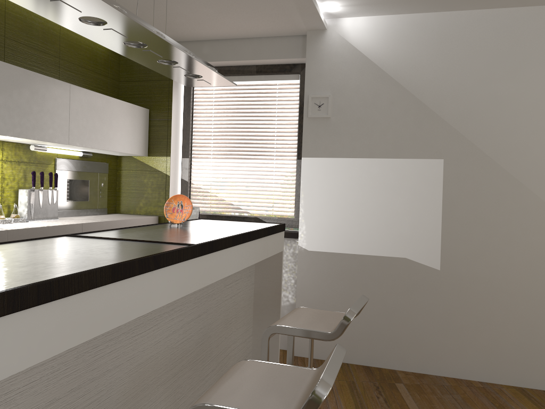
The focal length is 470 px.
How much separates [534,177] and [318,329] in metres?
2.21

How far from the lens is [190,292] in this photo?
1.93 m

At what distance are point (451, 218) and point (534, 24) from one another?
1.49 m

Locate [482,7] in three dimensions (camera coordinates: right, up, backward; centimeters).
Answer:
(153, 143, -343)

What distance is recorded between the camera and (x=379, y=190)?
370 cm

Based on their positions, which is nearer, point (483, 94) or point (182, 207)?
point (182, 207)

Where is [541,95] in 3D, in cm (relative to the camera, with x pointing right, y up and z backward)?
(192, 78, -337)

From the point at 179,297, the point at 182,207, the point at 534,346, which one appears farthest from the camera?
the point at 534,346

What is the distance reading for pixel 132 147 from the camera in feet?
13.5

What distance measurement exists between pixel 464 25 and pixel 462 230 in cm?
153

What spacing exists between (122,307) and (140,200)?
10.0ft

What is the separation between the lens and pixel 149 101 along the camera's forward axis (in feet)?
14.3

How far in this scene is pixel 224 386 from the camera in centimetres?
151

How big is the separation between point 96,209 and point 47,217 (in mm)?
757

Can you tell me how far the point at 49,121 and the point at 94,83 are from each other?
3.49 feet

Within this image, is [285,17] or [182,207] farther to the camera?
[285,17]

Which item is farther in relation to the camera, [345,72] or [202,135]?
[202,135]

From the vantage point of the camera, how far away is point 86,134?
11.5 feet

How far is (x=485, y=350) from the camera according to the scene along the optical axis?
3.51 m

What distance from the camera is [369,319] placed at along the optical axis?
12.3 feet

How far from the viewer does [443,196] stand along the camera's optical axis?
11.7ft

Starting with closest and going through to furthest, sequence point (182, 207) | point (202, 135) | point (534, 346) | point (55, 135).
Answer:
1. point (182, 207)
2. point (55, 135)
3. point (534, 346)
4. point (202, 135)

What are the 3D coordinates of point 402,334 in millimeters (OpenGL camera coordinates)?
(1013, -1008, -3673)
